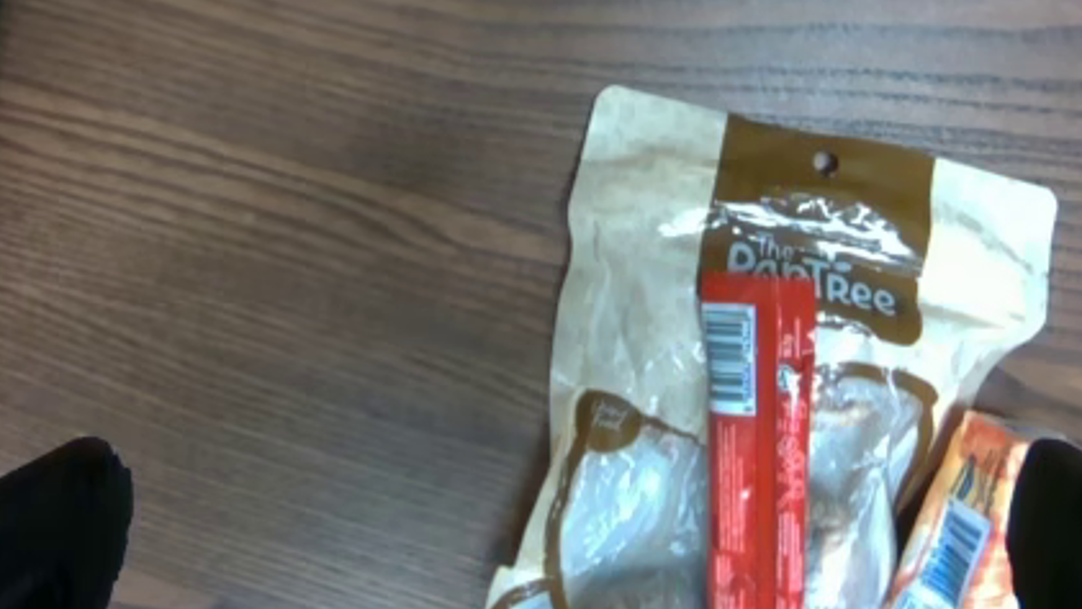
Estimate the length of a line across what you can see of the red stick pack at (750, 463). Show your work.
Physical size: about 2.8 cm
Edges: (710, 463), (805, 463)
Size in the image = 805 - 710 = 95 px
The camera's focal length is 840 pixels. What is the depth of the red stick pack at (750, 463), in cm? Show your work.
Depth = focal length * physical size / size in the image = 840 * 2.8 / 95 = 24.8 cm
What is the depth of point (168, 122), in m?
0.29
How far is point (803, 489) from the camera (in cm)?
24.5
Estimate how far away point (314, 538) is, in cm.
29.6
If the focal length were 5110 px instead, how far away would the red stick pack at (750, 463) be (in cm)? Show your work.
Depth = focal length * physical size / size in the image = 5110 * 2.8 / 95 = 150.6 cm
